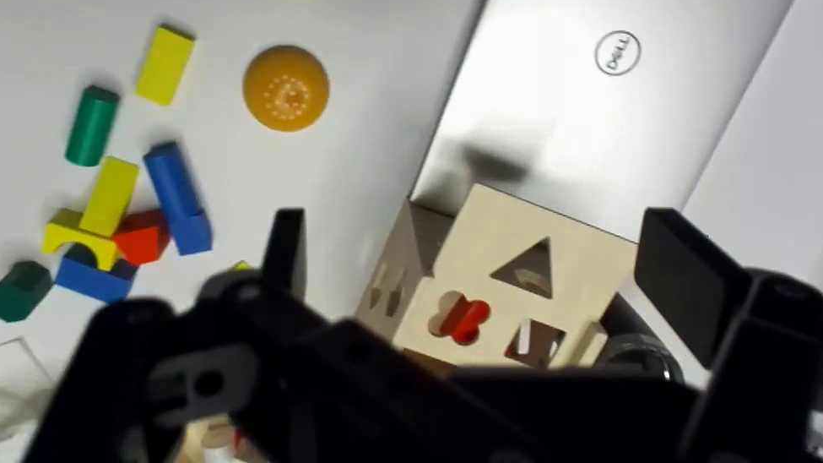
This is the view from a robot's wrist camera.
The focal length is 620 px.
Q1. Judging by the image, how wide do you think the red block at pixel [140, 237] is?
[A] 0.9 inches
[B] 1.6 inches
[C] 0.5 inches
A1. [B] 1.6 inches

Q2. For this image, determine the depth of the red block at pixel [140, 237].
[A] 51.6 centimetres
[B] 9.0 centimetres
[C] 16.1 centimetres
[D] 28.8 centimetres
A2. [A] 51.6 centimetres

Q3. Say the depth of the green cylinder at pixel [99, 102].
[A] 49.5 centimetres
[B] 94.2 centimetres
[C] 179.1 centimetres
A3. [A] 49.5 centimetres

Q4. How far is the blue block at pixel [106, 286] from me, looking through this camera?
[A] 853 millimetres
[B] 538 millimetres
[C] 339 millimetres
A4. [B] 538 millimetres

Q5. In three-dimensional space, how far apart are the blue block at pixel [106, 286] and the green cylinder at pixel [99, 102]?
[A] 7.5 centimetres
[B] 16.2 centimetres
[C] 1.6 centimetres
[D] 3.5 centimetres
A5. [B] 16.2 centimetres

